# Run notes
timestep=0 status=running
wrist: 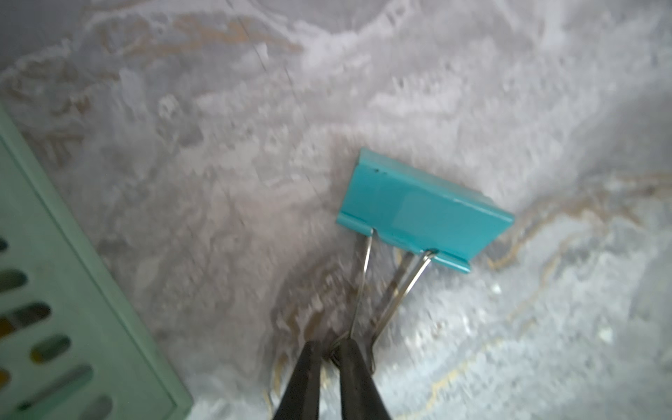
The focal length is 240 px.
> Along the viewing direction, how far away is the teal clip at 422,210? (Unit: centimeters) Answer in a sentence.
Along the camera's viewing axis, the teal clip at 422,210 is 7.9cm out.
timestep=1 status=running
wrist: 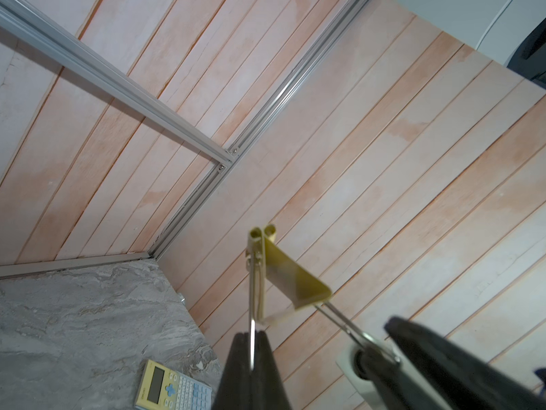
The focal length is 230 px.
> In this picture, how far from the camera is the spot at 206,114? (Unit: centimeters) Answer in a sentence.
The distance between the lens and the spot at 206,114 is 50.7cm.
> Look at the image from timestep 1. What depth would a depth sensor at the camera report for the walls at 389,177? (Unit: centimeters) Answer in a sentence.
The walls at 389,177 has a depth from the camera of 58.4cm.
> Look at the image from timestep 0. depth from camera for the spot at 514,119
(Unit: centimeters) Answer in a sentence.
Looking through the camera, the spot at 514,119 is about 8.5cm away.
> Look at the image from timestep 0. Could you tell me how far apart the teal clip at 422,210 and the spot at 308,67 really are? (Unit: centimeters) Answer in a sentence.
The teal clip at 422,210 and the spot at 308,67 sit about 6.3cm from each other.
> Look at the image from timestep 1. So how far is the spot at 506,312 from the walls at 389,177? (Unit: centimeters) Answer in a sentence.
The real-world distance between the spot at 506,312 and the walls at 389,177 is approximately 33.8cm.
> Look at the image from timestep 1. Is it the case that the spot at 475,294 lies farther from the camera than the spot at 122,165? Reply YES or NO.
YES.
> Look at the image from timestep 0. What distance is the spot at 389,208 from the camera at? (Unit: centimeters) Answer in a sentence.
From the lens, the spot at 389,208 is about 8.1cm away.
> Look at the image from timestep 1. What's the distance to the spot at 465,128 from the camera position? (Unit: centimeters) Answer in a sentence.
Seen from the camera, the spot at 465,128 lies at a depth of 56.0cm.
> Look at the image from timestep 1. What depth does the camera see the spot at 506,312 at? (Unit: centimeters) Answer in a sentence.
The distance between the lens and the spot at 506,312 is 51.5cm.
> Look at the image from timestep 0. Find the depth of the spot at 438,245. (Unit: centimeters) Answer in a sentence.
Along the camera's viewing axis, the spot at 438,245 is 8.5cm out.
